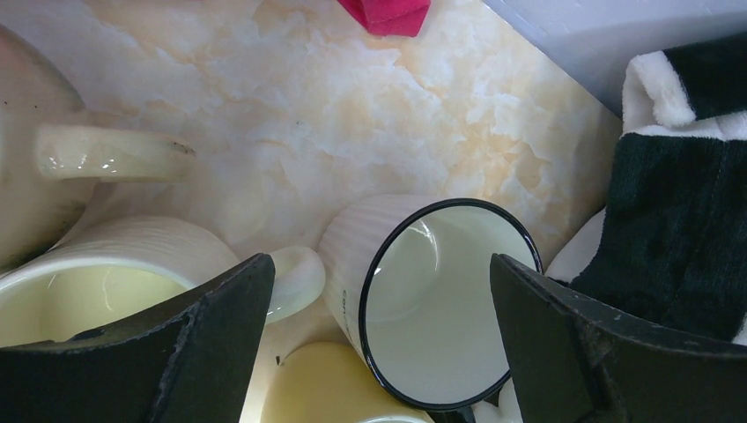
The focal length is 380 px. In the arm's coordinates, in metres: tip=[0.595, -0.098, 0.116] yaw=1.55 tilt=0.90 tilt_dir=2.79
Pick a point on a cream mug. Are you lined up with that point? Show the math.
Cream mug: pixel (141, 257)
Spot straight below the gripper: (361, 253)
Offset right in the picture ≈ -0.084 m
Offset up in the picture ≈ 0.002 m
Picture right, in the arm's axes = (cos(yaw), sin(yaw)) = (cos(1.55), sin(1.55)) = (0.021, 1.000)
Picture up, in the arm's axes = (-sin(yaw), cos(yaw)) = (-1.000, 0.021)
Move = offset right × picture right + offset up × picture up = -0.084 × (0.021, 1.000) + 0.002 × (-1.000, 0.021) = (-0.004, -0.084) m
Goal = tip + move = (0.595, -0.098) + (-0.004, -0.084) = (0.591, -0.182) m
Distance to move = √((-0.004)² + (-0.084)²) = 0.084 m
Lined up (within 0.02 m)? 0.084 ≥ 0.02, so no
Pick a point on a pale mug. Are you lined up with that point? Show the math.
Pale mug: pixel (408, 246)
Spot straight below the gripper: (361, 253)
Offset right in the picture ≈ 0.057 m
Offset up in the picture ≈ -0.008 m
Picture right, in the arm's axes = (cos(yaw), sin(yaw)) = (cos(1.55), sin(1.55)) = (0.021, 1.000)
Picture up, in the arm's axes = (-sin(yaw), cos(yaw)) = (-1.000, 0.021)
Move = offset right × picture right + offset up × picture up = 0.057 × (0.021, 1.000) + (-0.008) × (-1.000, 0.021) = (0.009, 0.057) m
Goal = tip + move = (0.595, -0.098) + (0.009, 0.057) = (0.604, -0.041) m
Distance to move = √(0.009² + 0.057²) = 0.058 m
Lined up (within 0.02 m)? 0.058 ≥ 0.02, so no
